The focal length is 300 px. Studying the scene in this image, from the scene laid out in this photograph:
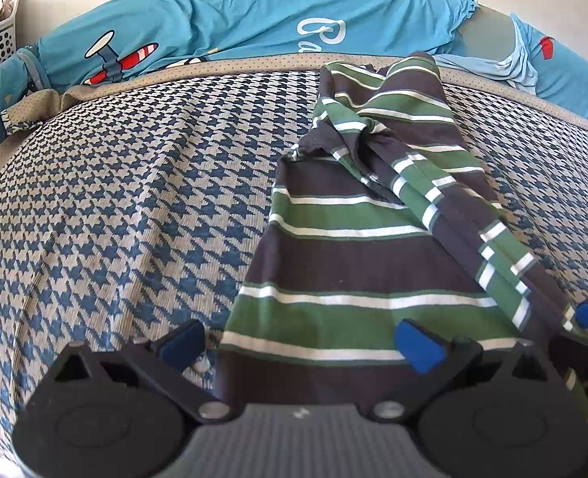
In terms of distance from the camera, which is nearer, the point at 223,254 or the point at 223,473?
the point at 223,473

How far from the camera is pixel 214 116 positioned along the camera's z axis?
309 mm

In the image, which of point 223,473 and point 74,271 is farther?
point 74,271

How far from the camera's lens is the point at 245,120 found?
302 mm

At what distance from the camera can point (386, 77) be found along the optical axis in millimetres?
302

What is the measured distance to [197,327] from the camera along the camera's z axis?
4.89 inches

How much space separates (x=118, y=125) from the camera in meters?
0.312

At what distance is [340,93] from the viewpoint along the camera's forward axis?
0.285m

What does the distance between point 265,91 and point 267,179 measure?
0.573ft

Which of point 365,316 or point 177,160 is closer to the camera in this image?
point 365,316

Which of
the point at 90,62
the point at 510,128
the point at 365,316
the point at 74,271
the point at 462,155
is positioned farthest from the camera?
the point at 90,62

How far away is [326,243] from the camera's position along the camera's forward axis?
0.627 feet

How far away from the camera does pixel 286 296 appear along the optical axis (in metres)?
0.160

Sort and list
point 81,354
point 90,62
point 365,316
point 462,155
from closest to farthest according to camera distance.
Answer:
point 81,354 < point 365,316 < point 462,155 < point 90,62

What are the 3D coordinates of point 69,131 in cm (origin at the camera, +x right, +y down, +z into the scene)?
(-32.6, -16.0, 31.7)

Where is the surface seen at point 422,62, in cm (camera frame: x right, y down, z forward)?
(15.4, -21.7, 28.8)

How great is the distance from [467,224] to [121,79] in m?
0.560

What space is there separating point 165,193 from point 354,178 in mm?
154

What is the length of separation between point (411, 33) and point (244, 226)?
0.444 metres

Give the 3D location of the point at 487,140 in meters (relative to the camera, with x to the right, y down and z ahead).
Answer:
(0.237, -0.125, 0.292)

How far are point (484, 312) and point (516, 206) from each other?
14.0 cm

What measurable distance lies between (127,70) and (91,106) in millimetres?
92

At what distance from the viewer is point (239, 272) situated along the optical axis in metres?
0.180
